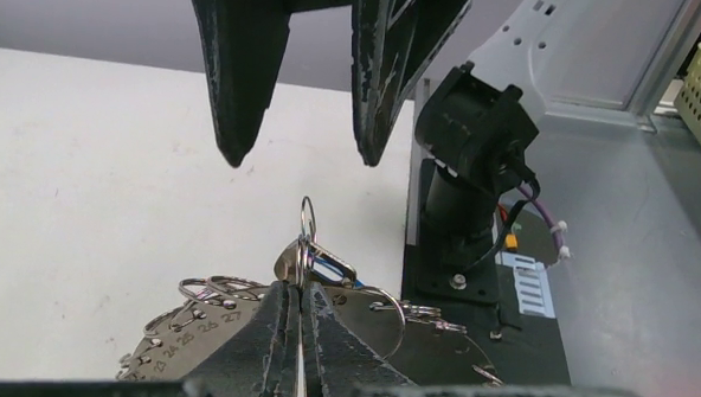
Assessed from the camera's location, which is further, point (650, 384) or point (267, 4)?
point (650, 384)

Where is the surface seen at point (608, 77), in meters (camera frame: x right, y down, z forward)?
(0.331, -0.155, 0.701)

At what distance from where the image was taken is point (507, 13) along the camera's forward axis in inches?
26.72

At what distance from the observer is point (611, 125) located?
707 millimetres

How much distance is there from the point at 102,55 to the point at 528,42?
2.064 ft

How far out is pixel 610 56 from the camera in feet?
2.25

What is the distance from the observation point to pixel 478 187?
43.6 centimetres

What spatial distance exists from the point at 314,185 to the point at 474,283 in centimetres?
19.0

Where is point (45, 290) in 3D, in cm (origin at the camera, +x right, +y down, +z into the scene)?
(-24.9, 7.5, 39.5)

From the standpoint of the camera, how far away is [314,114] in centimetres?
64.6

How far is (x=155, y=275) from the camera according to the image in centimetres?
42.2

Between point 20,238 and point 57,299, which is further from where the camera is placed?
point 20,238

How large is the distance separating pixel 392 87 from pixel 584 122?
615 mm

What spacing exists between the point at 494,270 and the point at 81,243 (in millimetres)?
370

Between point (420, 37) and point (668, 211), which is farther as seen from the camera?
point (668, 211)

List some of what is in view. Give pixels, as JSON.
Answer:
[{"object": "keyring", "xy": [201, 294]}]

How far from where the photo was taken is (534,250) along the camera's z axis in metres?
0.50

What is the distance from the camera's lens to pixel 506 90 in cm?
40.7
